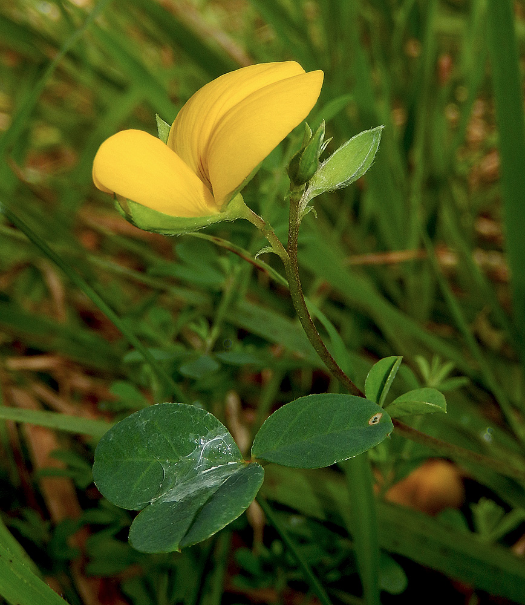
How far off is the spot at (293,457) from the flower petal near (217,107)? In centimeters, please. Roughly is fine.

4 centimetres

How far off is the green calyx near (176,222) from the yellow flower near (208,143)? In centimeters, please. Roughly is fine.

1 centimetre

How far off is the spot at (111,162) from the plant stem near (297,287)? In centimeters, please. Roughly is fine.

2 centimetres

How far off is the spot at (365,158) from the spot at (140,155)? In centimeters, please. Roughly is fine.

2 centimetres

